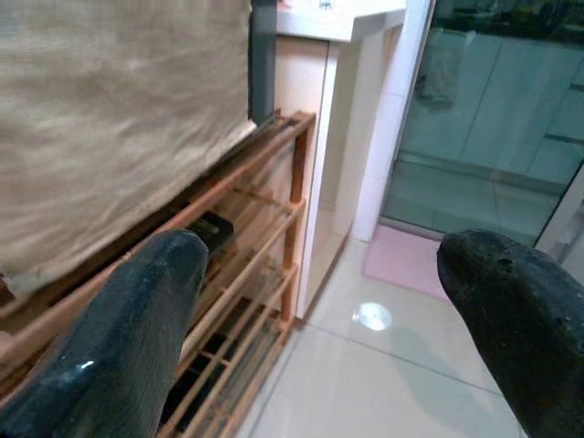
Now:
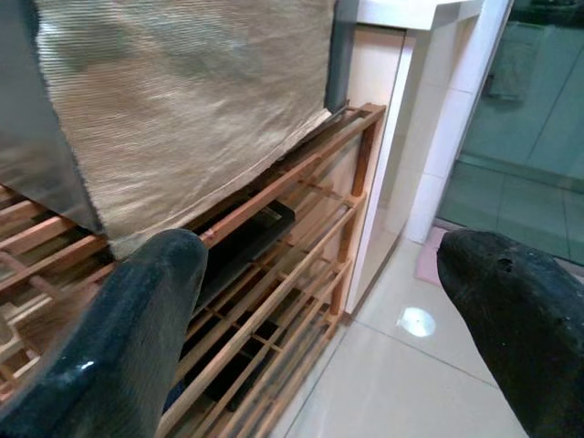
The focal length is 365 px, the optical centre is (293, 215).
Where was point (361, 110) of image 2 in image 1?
[291, 119]
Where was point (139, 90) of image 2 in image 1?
[22, 119]
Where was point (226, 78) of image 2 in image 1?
[129, 100]
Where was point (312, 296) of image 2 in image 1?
[261, 304]
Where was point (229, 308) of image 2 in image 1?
hidden
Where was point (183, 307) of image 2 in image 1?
on the gripper
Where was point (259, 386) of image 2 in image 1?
[208, 403]
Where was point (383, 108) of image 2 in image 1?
[313, 116]
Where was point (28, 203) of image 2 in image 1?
out of view
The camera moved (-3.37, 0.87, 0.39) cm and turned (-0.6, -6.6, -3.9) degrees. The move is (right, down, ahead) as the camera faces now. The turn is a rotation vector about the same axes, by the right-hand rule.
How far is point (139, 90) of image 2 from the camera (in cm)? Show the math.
In image 1: (22, 119)
Lens distortion: small
Without the rotation = (22, 119) rotated by (0.6, 6.6, 3.9) degrees = (88, 106)
Parallax in x = 88 - 139 = -51 px
Pixels from centre = 88 - 293 = -205 px
Depth = (focal length × move right - pixels from centre × move ahead) / parallax = (365 × (-3.37) - (-205) × 0.39) / (-51) = (-1230.05 - (-79.95)) / (-51) = -1150.1 / (-51) = 22.6 cm
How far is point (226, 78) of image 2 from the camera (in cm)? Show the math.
In image 1: (129, 100)
Lens distortion: small
Without the rotation = (129, 100) rotated by (0.6, 6.6, 3.9) degrees = (185, 92)
Parallax in x = 185 - 226 = -41 px
Pixels from centre = 185 - 293 = -108 px
Depth = (focal length × move right - pixels from centre × move ahead) / parallax = (365 × (-3.37) - (-108) × 0.39) / (-41) = (-1230.05 - (-42.12)) / (-41) = -1187.93 / (-41) = 29.0 cm
